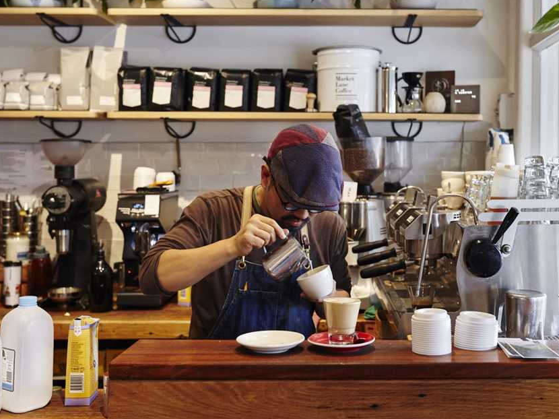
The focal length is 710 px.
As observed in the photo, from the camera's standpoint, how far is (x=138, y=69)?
3.79 metres

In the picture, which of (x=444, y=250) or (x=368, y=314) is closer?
(x=444, y=250)

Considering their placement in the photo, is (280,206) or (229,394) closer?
(229,394)

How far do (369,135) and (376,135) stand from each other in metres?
0.39

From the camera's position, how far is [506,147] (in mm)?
2732

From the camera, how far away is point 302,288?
6.67 ft

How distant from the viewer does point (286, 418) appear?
166 centimetres

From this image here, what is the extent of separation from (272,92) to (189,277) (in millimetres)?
1899

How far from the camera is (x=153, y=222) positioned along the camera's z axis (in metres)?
3.54

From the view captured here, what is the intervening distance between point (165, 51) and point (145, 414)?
9.03 feet

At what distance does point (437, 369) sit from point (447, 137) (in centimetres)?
252

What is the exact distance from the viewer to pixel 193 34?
398 centimetres

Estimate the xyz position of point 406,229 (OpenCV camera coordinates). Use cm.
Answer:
(41, 6, 230)

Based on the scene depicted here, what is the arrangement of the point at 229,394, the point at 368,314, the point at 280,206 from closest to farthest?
the point at 229,394 < the point at 280,206 < the point at 368,314

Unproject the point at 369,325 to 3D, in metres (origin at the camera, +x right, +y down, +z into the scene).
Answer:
(0.39, 0.51, 3.10)

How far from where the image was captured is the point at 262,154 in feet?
13.2

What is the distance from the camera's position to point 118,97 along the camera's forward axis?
12.5 feet

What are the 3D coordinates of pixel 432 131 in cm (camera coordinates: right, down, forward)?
(86, -44, 402)

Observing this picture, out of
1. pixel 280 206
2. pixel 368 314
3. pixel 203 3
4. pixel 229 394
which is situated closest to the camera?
pixel 229 394

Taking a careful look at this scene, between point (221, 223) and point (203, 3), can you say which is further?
point (203, 3)

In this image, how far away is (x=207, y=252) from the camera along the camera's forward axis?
2.01m

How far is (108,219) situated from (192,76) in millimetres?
961

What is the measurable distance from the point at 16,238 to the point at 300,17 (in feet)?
6.25
